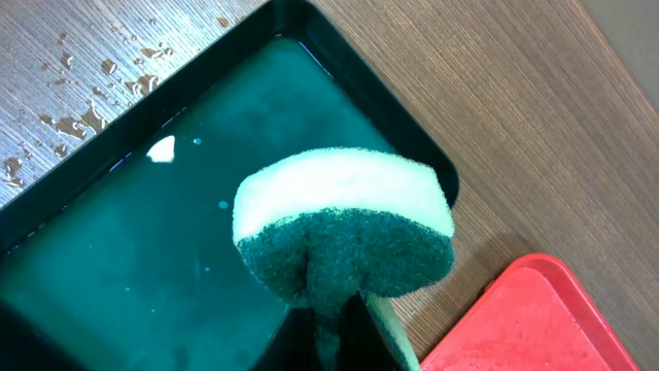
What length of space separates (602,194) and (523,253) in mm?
119

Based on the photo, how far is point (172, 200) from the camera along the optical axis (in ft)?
0.737

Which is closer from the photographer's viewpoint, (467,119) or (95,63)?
(95,63)

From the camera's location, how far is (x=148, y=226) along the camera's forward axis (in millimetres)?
219

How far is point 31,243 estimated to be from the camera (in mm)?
200

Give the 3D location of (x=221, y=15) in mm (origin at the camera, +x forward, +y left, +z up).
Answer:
(247, 80, 126)

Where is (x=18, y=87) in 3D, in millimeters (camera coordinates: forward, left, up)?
(208, 196, 62)

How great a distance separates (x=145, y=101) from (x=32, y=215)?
0.297 ft

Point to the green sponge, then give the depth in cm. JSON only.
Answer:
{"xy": [345, 232], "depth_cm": 6.9}

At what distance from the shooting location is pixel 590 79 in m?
0.345

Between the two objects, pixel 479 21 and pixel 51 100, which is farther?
pixel 479 21

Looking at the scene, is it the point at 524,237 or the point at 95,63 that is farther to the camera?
the point at 524,237

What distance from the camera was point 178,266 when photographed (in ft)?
0.731

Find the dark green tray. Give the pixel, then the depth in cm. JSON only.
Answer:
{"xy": [123, 257], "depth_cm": 21.4}

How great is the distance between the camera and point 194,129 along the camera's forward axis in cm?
23.2

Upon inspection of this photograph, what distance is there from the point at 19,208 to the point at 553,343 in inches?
16.13

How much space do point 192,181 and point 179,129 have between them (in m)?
0.037

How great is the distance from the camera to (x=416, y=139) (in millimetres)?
246

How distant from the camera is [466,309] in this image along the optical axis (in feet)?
0.931
